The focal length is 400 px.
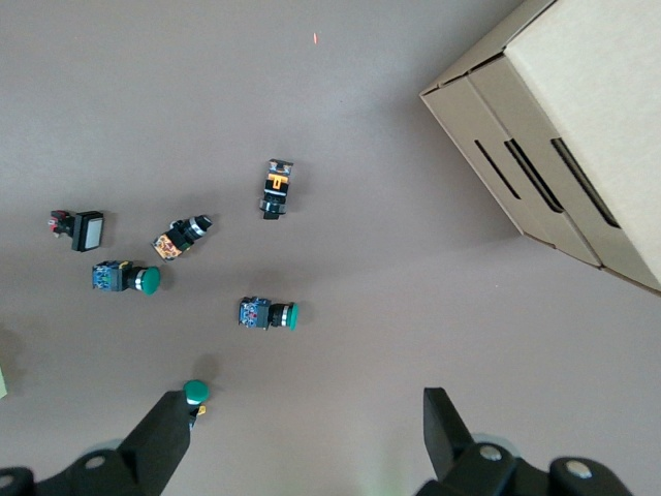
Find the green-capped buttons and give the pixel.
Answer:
(266,313)

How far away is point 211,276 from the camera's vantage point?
22.12 inches

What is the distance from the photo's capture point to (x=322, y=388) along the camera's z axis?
2.008 feet

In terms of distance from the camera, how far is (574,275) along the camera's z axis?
0.575 meters

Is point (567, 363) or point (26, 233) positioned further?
point (567, 363)

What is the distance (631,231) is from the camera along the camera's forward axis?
299mm

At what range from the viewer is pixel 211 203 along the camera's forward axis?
536 millimetres

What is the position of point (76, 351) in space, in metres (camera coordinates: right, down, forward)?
(-0.379, 0.151, 0.586)

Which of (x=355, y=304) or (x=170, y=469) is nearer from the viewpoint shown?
(x=170, y=469)

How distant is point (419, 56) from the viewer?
19.52 inches

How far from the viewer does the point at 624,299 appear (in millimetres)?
587

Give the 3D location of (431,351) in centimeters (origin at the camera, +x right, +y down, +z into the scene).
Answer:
(14.8, 15.4, 60.1)

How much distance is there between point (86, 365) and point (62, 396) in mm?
69

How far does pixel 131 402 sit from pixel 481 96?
631 millimetres

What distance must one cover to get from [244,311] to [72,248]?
0.770 feet

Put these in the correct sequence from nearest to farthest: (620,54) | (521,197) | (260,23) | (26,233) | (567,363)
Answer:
(620,54) < (521,197) < (260,23) < (26,233) < (567,363)

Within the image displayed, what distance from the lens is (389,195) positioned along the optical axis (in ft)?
1.770

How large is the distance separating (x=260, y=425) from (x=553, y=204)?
51.8 cm
